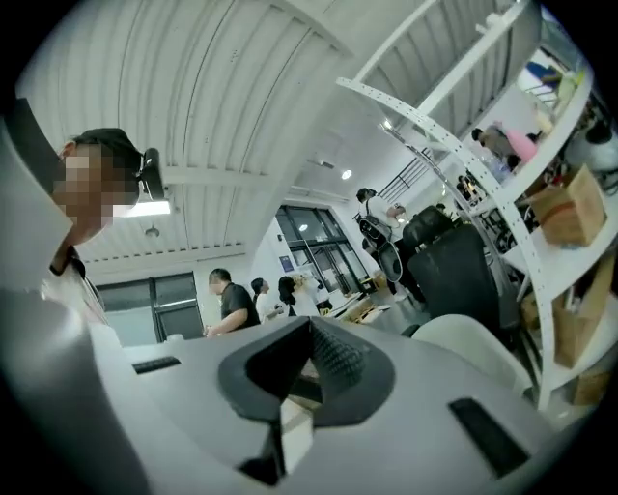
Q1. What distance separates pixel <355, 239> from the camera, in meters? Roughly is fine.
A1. 6.02m from the camera.

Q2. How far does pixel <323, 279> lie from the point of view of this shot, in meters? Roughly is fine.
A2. Approximately 4.24m.

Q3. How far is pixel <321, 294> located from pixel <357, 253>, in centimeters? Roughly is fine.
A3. It comes to 310cm.

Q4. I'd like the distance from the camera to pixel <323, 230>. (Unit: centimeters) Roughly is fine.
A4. Around 570cm.

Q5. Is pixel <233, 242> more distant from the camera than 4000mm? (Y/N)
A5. N

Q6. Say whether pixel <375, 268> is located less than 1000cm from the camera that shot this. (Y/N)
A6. Y

